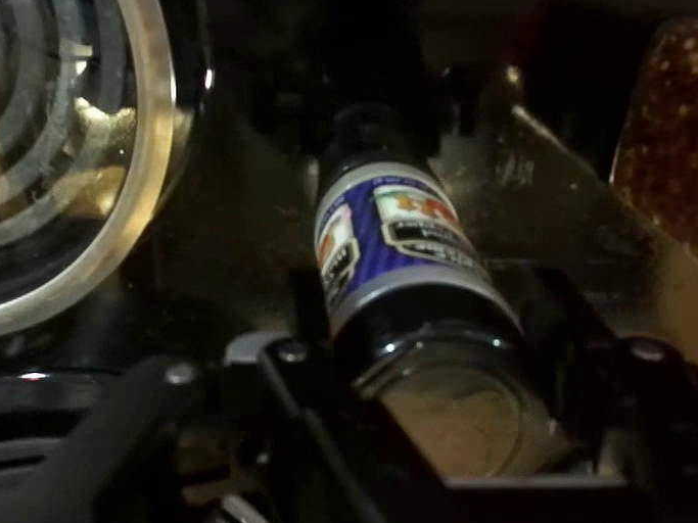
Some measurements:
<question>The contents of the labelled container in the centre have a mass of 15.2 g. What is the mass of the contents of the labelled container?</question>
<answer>The contents of the labelled container have a mass of 15.2 g.</answer>
<question>What's the spatial distance between pixel (x=107, y=97) and the spot at pixel (x=403, y=234)? No need to be exact.</question>
<answer>approx. 10 cm</answer>
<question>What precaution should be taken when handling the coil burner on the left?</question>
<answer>Ensure it is cool before touching.</answer>
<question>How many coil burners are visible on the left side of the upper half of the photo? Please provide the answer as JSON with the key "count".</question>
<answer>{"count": 1}</answer>
<question>camera-to-pixel (x=107, y=97) minus camera-to-spot at pixel (x=403, y=234)? No need to be exact.</question>
<answer>approx. 4 cm</answer>
<question>How distant is pixel (x=521, y=155) from pixel (x=635, y=178)? No need to be exact.</question>
<answer>approx. 4 cm</answer>
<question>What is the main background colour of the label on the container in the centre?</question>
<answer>Blue or purple</answer>
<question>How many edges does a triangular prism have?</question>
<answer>A triangular prism has nine edges.</answer>
